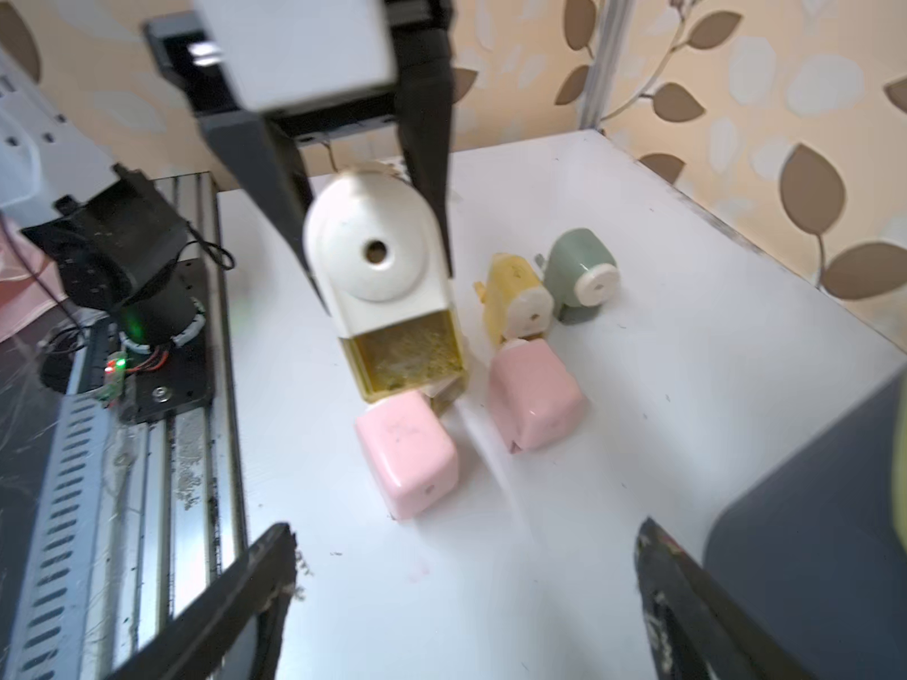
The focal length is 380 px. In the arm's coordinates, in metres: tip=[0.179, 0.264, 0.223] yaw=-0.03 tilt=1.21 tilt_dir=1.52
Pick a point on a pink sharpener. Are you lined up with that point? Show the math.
Pink sharpener: pixel (409, 449)
Going straight down, the gripper lands at: (446, 651)
Gap right in the image: about -0.031 m
Gap up in the image: about 0.092 m
Image right, in the arm's axes = (cos(yaw), sin(yaw)) = (cos(-0.03), sin(-0.03)) = (1.000, -0.030)
Image up, in the arm's axes = (-sin(yaw), cos(yaw)) = (0.030, 1.000)
Move = gap right * image right + gap up * image up = -0.031 * (1.000, -0.030) + 0.092 * (0.030, 1.000) = (-0.028, 0.093) m
Target = tip + move = (0.179, 0.264) + (-0.028, 0.093) = (0.151, 0.357) m
Distance to move = sqrt((-0.028)^2 + 0.093^2) = 0.097 m
Lined up (within 0.02 m)? 0.097 >= 0.02, so no
